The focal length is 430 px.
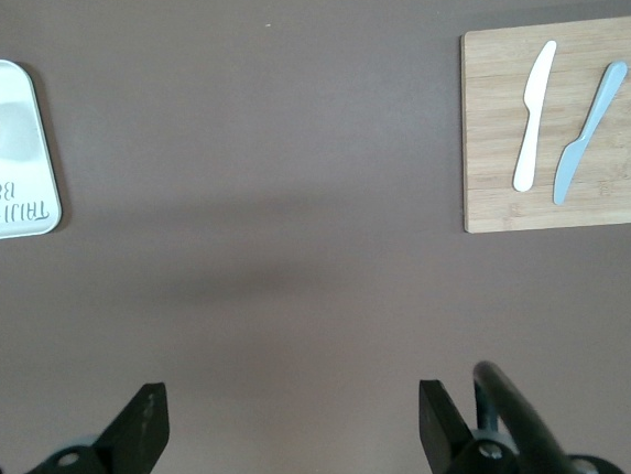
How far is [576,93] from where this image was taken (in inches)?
19.08

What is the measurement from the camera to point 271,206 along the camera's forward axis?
0.550 metres

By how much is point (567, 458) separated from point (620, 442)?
0.666 m

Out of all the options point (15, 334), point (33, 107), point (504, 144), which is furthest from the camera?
point (15, 334)

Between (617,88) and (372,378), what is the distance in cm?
46.6

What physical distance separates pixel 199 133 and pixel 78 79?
0.165m

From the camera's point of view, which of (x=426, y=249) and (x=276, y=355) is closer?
(x=426, y=249)

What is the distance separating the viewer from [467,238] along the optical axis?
0.543 m

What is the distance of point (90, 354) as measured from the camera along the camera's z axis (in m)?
0.605

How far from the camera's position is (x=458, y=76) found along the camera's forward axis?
0.506m

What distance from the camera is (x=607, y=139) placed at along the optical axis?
0.492 m

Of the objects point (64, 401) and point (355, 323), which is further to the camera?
point (64, 401)

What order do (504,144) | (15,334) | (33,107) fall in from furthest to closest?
(15,334)
(33,107)
(504,144)

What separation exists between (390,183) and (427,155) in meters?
0.057

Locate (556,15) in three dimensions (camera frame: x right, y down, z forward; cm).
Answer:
(28.1, -25.8, 48.6)

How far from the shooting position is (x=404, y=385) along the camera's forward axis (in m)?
0.588

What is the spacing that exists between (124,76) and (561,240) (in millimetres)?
587

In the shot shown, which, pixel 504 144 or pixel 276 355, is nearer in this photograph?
pixel 504 144

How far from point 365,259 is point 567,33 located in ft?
1.155

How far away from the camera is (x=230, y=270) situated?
0.569 meters

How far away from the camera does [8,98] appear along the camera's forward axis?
1.763ft

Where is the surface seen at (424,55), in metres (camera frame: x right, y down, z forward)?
(0.130, -0.217, 0.503)

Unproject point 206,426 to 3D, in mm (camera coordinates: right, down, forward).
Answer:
(-157, 273, 618)
